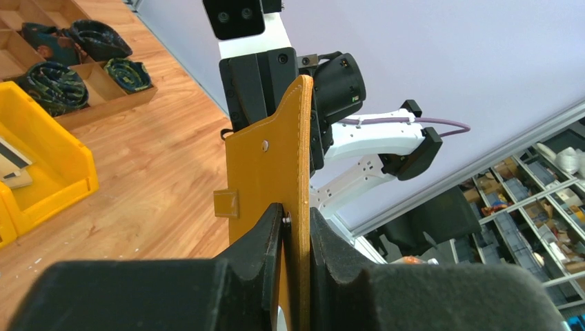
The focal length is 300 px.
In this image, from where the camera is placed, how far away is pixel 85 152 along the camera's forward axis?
430 millimetres

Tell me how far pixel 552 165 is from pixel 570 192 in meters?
0.49

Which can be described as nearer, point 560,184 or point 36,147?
point 36,147

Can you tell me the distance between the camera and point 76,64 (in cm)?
54.3

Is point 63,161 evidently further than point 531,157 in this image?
No

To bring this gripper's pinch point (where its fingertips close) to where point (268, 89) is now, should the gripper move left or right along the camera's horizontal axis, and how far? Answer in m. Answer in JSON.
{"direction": "left", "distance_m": 0.021}

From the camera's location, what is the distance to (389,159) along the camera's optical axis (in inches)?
20.95

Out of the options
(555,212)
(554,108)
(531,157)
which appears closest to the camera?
(554,108)

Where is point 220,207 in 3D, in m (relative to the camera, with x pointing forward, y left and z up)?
(0.209, 0.054, -0.027)

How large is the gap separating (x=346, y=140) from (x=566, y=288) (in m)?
4.97

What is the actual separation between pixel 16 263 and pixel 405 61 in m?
0.86

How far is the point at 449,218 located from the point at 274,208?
2.74 meters

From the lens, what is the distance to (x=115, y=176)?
0.53 metres

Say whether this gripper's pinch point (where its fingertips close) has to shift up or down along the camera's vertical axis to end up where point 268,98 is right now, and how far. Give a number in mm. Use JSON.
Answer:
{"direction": "up", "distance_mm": 71}

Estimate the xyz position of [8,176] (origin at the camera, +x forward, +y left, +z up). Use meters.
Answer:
(0.400, 0.392, -0.010)

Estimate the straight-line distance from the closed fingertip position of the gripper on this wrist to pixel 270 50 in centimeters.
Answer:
12.9

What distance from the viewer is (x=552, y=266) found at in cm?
393.1

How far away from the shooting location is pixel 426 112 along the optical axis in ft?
2.68

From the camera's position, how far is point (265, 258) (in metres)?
0.08

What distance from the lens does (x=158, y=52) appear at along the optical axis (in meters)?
0.82

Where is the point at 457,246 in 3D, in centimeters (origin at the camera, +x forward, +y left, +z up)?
(492.2, -266.3, -129.7)

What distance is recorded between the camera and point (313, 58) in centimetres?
24.8

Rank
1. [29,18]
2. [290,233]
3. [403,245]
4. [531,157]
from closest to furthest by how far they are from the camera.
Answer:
1. [290,233]
2. [29,18]
3. [403,245]
4. [531,157]

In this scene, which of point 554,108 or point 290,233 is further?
point 554,108

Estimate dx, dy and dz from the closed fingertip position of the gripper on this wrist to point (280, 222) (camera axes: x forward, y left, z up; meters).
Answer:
(-0.036, 0.006, -0.002)

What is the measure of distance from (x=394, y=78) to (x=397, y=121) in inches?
15.65

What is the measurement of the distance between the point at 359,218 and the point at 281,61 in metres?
0.86
